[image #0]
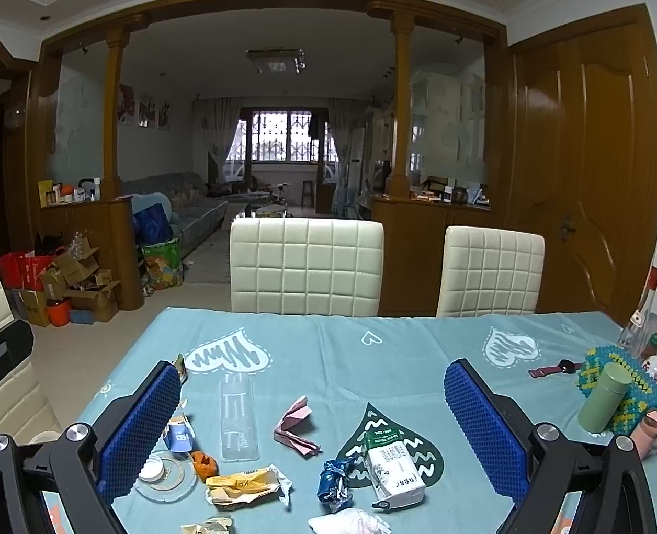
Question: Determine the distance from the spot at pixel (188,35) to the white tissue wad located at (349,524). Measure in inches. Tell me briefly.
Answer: Around 147.6 inches, point to point.

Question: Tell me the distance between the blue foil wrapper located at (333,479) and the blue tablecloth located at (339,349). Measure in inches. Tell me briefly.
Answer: My estimate is 12.7 inches.

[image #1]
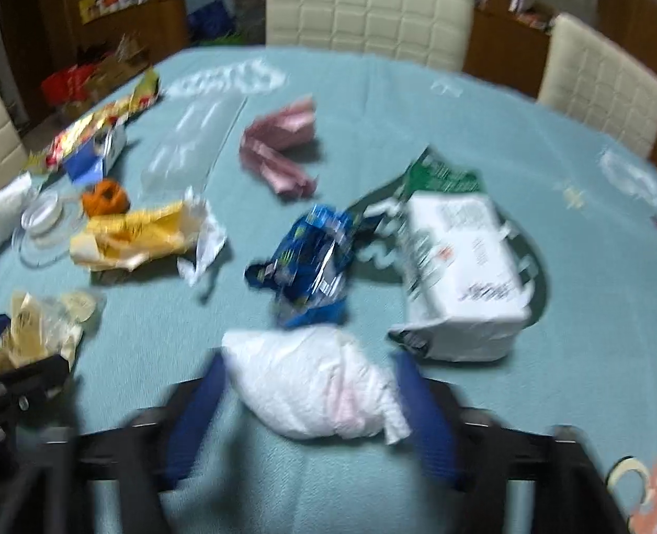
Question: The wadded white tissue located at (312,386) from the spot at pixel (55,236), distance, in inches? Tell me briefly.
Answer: Just about 8.8 inches.

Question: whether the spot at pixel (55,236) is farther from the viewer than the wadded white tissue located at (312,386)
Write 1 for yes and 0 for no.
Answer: 1

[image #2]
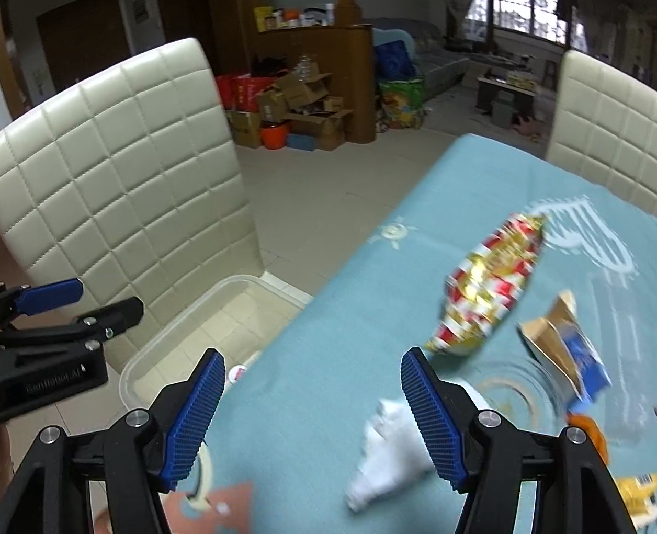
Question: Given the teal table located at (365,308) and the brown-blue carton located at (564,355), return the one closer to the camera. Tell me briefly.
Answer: Closer: the brown-blue carton

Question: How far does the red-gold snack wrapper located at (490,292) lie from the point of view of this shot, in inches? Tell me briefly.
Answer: Somewhere near 8.9 inches.

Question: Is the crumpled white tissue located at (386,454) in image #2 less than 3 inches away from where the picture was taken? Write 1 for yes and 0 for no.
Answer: 0

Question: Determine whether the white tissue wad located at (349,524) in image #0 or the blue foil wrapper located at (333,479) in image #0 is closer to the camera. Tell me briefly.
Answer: The white tissue wad is closest.

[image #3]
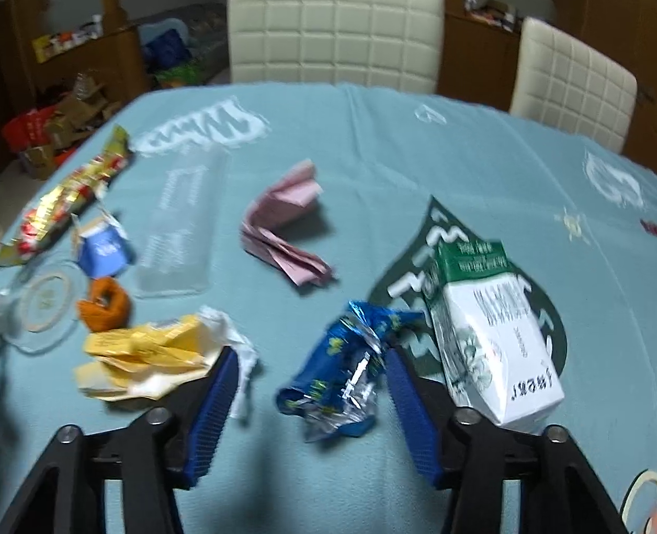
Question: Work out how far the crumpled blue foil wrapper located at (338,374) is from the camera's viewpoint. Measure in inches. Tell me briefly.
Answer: It's 4.9 inches away.

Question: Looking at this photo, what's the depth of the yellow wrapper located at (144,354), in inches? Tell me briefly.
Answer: Roughly 5.5 inches.

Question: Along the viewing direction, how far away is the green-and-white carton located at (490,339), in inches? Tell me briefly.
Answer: It's about 5.2 inches away.

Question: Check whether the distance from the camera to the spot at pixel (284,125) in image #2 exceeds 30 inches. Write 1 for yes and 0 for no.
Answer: 1

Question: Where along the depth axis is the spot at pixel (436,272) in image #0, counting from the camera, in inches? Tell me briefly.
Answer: It's roughly 87.1 inches from the lens.

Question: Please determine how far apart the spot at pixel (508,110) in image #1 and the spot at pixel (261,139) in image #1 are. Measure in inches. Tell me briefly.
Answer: About 13.9 inches apart.

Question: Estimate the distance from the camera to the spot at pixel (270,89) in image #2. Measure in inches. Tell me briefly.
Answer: 78.0 inches.

